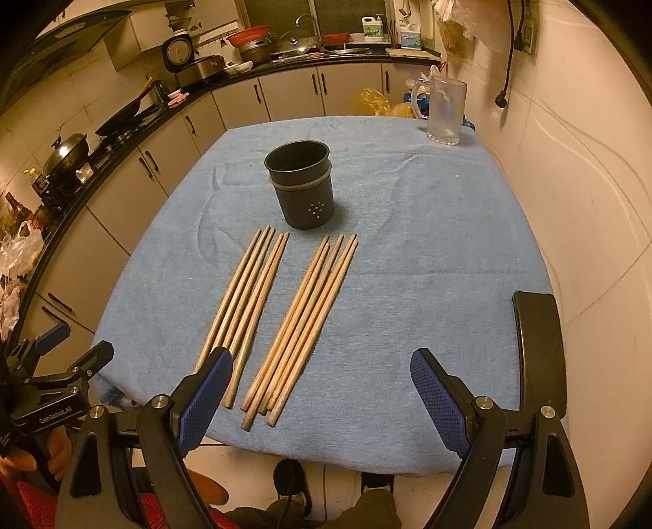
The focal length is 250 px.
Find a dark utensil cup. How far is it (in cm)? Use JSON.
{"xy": [302, 180], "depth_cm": 27.1}
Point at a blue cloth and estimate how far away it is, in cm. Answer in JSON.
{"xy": [447, 248], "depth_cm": 29.2}
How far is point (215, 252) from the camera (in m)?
0.340
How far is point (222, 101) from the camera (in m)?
1.238
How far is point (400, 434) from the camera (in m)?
0.189
